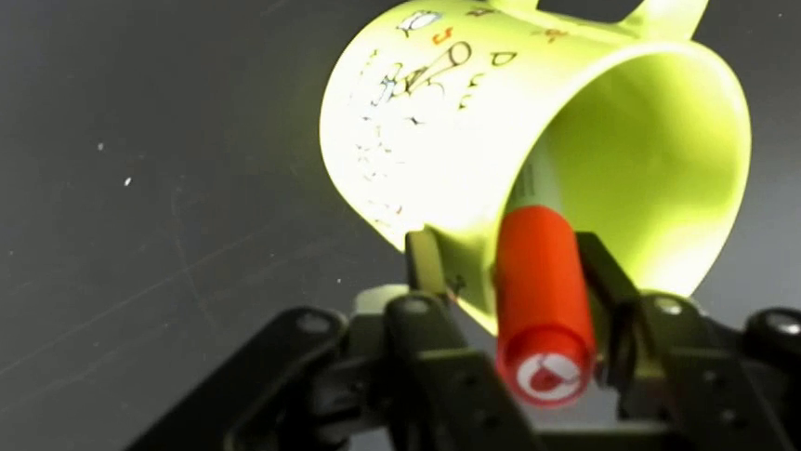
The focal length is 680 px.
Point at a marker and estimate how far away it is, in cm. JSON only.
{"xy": [543, 282], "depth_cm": 14.6}
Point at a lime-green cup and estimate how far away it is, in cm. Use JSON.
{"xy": [426, 131], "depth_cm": 17.3}
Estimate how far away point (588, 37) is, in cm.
16.0
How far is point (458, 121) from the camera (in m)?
0.162
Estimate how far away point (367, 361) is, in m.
0.119
